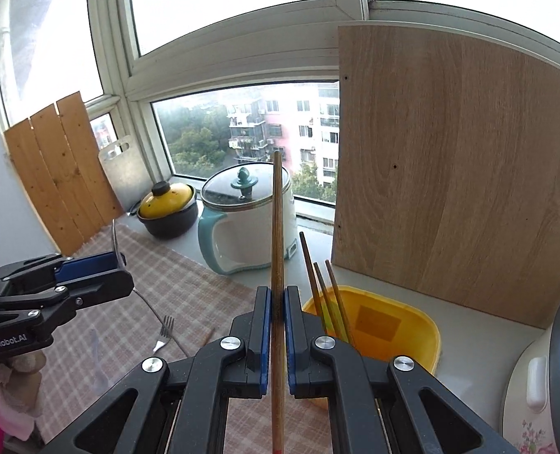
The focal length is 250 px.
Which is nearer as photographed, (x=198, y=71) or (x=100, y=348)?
(x=100, y=348)

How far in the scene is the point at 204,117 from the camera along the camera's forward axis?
2.047 feet

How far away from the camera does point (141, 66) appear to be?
53.8 centimetres

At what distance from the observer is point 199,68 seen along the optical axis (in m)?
0.453

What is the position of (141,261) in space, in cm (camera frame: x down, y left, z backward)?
(8.2, 33.0, -53.8)

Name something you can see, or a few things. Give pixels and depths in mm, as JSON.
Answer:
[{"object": "leaning wooden board", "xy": [468, 168], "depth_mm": 264}, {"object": "fork", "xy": [165, 331], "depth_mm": 383}, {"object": "yellow bin", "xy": [389, 325], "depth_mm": 249}]

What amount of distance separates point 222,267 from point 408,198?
32.7 cm

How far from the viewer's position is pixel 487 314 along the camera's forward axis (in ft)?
1.037

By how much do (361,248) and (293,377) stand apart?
1.239 ft

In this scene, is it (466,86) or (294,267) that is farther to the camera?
(294,267)

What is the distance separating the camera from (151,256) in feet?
1.792

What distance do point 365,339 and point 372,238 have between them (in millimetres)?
174

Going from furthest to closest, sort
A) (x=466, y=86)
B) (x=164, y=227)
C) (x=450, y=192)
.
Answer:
1. (x=164, y=227)
2. (x=450, y=192)
3. (x=466, y=86)

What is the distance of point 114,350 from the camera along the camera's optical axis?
35.1cm

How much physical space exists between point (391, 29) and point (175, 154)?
2.463 feet

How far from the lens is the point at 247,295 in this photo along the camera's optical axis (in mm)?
435

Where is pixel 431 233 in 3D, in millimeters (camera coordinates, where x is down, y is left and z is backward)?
(9, -230, -334)

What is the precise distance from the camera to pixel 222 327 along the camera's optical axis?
0.387 meters
